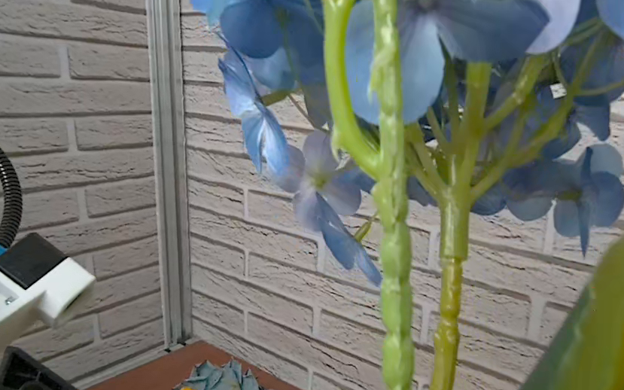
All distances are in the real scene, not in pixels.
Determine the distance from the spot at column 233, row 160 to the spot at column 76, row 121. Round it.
21 centimeters.
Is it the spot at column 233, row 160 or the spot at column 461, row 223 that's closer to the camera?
The spot at column 461, row 223.
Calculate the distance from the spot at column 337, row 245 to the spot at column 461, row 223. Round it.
7 centimeters.
